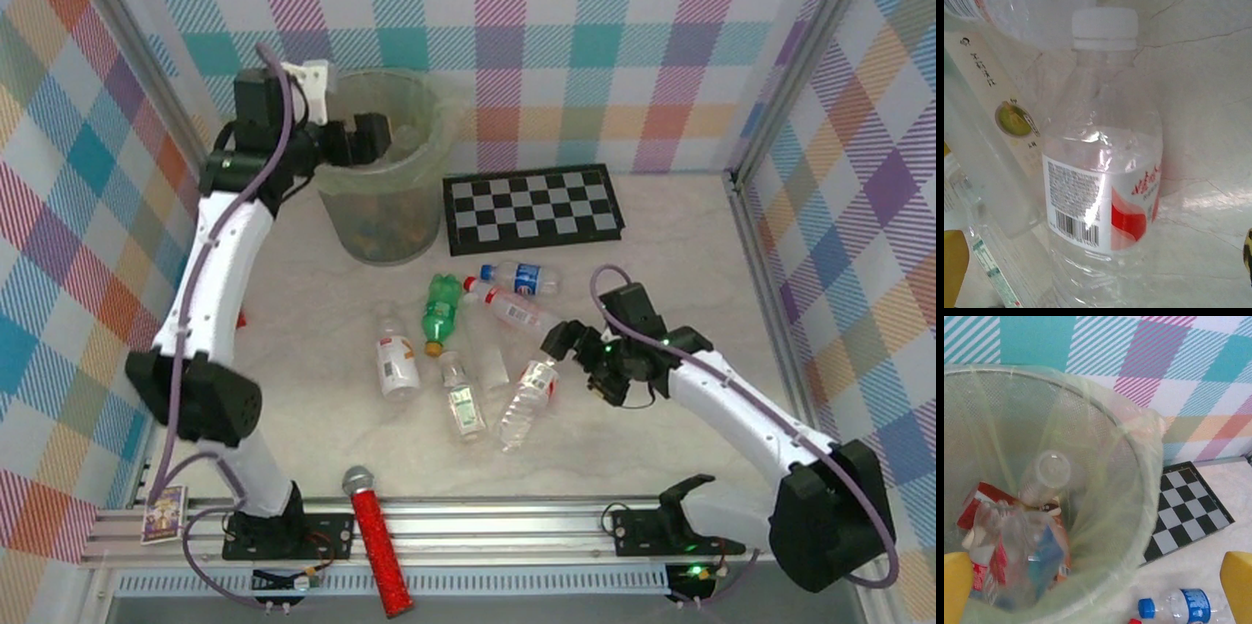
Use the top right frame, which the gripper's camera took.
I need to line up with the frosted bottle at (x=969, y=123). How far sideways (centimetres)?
left by 9.3 cm

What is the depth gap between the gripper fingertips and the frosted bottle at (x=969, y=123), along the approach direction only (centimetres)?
roughly 10.9 cm

